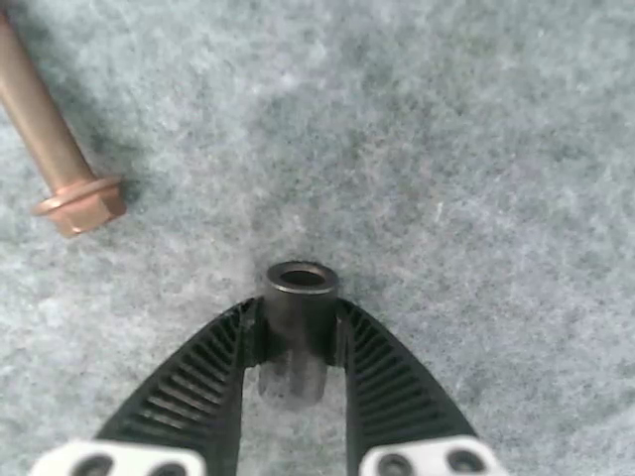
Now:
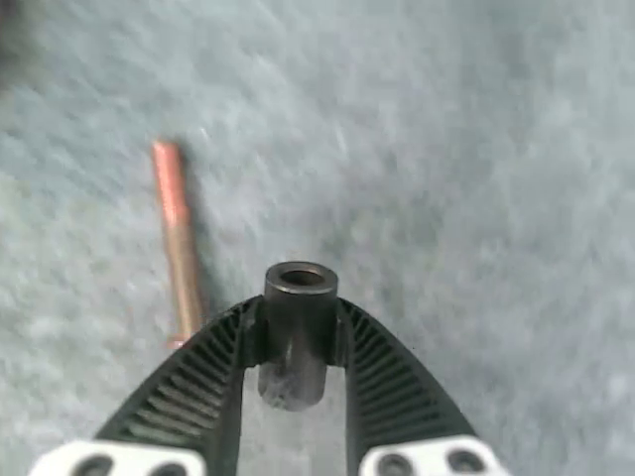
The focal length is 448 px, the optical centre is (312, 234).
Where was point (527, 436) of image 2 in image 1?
[632, 240]
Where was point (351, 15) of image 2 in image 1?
out of view
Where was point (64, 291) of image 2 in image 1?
out of view
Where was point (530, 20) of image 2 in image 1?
out of view
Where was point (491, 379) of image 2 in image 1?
[561, 165]
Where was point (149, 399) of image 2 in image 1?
on the gripper
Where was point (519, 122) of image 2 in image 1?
out of view
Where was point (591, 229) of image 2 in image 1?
out of view
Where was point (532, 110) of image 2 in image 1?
out of view
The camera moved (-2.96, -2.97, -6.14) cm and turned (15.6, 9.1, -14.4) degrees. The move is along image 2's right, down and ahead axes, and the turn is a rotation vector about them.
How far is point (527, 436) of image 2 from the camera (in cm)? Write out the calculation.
In image 1: (632, 240)
Lens distortion: small
Corrected for the turn = (632, 240) rotated by (-15.6, -9.1, 14.4) degrees = (525, 428)
Parallax in y = 428 − 436 = -8 px, too small to triangulate
Depth ≈ 17.9 cm
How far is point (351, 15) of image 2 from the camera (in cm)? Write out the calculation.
In image 1: out of view, so can't triangulate
Depth ≈ 16.3 cm
